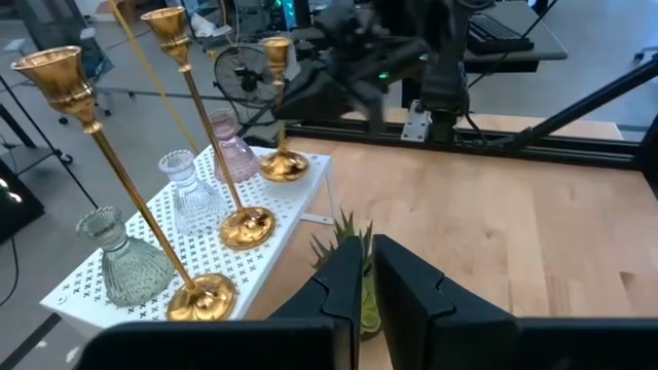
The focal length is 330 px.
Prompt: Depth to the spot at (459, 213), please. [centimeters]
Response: 57 centimetres

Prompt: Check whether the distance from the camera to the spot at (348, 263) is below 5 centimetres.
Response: no

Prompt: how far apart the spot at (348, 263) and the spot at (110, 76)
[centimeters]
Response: 474 centimetres

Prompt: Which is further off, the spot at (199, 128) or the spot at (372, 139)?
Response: the spot at (199, 128)

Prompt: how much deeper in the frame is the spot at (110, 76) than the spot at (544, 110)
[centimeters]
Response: 143 centimetres

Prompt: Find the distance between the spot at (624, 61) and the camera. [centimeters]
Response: 286 centimetres

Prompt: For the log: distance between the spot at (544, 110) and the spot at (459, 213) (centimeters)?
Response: 235 centimetres

